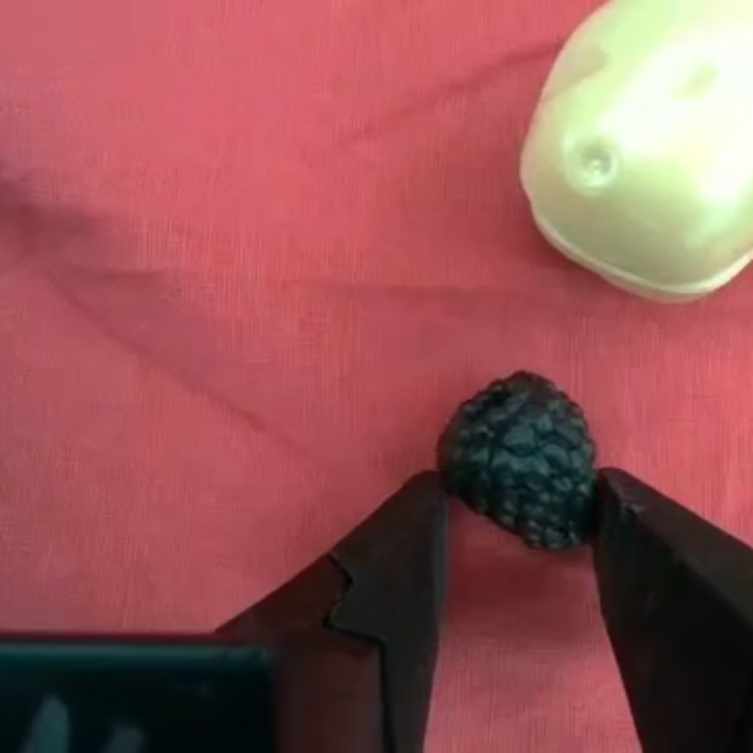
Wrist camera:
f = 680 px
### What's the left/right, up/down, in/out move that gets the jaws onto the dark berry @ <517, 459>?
Right 2 millimeters, up 11 millimeters, back 6 millimeters.

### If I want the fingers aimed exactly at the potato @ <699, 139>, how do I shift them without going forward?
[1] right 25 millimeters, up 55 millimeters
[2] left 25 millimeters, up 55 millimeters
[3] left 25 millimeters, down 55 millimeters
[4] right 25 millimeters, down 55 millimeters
[1] right 25 millimeters, up 55 millimeters

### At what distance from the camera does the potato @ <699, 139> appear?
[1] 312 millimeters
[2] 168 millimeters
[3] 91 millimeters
[3] 91 millimeters

